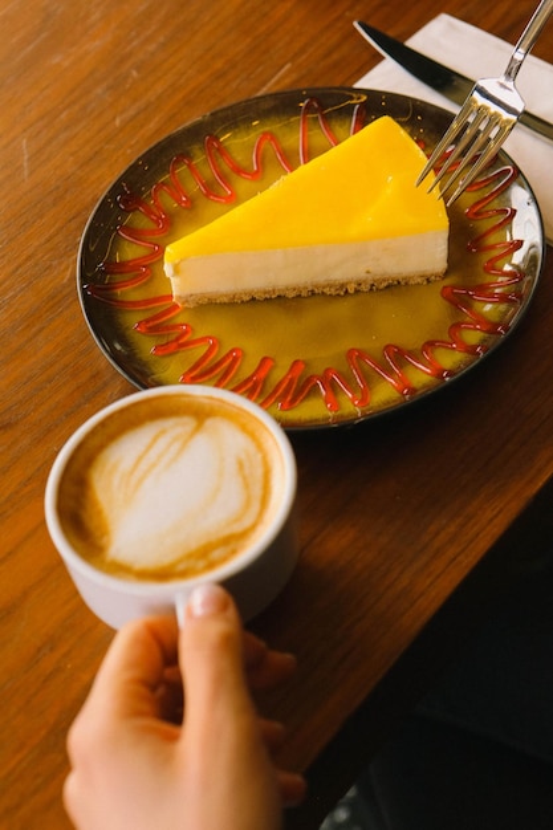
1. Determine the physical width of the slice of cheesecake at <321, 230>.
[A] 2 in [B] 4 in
[A] 2 in
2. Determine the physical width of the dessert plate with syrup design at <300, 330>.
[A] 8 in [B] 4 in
[A] 8 in
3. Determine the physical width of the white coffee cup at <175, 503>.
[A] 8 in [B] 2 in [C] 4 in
[C] 4 in
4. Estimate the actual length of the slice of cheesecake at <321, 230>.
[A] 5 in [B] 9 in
[A] 5 in
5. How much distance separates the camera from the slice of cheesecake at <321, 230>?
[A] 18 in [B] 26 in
[B] 26 in
